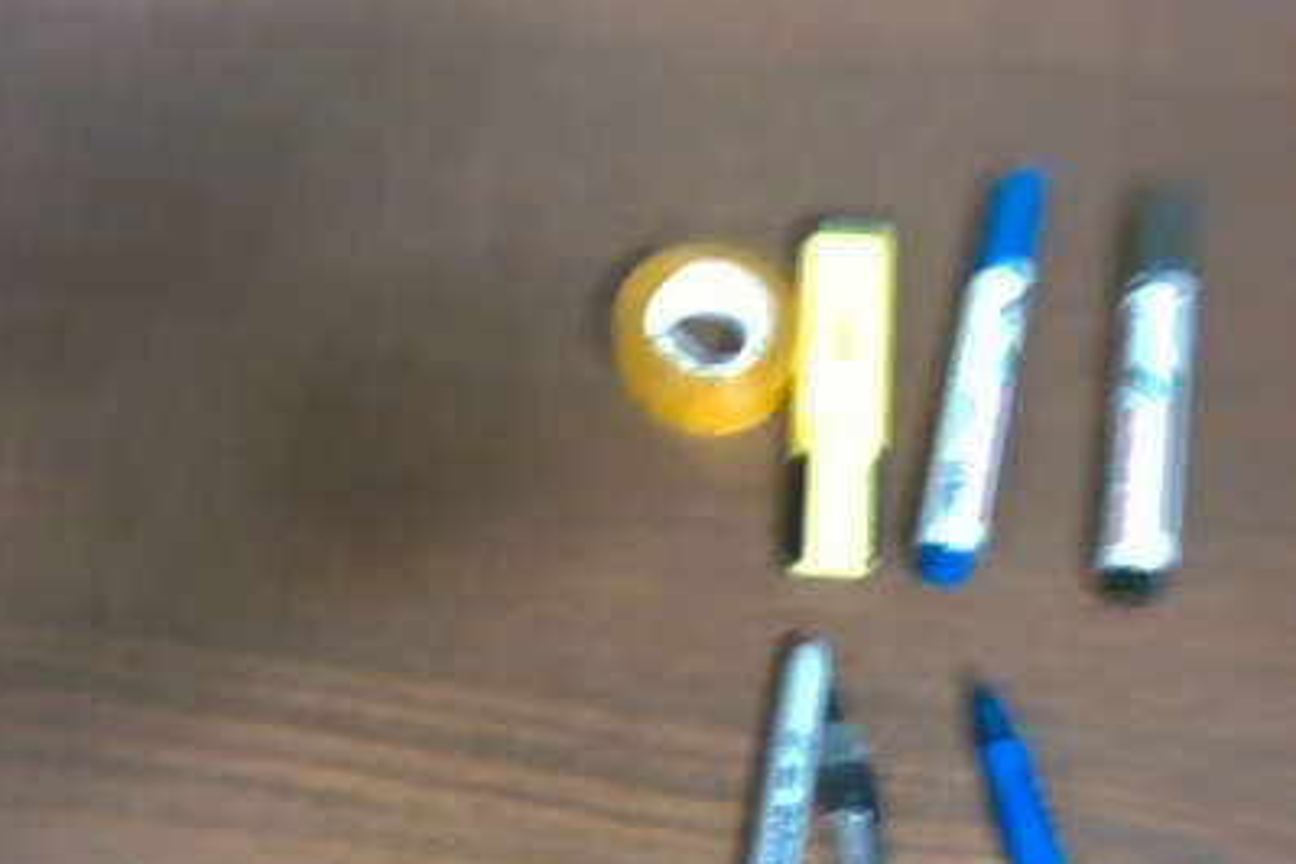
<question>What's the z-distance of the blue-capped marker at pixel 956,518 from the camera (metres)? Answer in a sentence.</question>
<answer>The distance from the camera to the blue-capped marker at pixel 956,518 is 0.295 metres.</answer>
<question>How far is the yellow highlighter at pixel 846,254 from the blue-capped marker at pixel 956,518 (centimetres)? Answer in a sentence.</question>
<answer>In the real scene, the yellow highlighter at pixel 846,254 and the blue-capped marker at pixel 956,518 are separated by 9.2 centimetres, point to point.</answer>
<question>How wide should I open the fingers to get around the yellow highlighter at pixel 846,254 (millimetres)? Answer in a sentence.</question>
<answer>The span of the yellow highlighter at pixel 846,254 from edge to edge is 28 millimetres.</answer>
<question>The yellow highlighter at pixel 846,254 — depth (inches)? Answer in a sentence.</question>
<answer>The yellow highlighter at pixel 846,254 sits 12.8 inches from the camera.</answer>
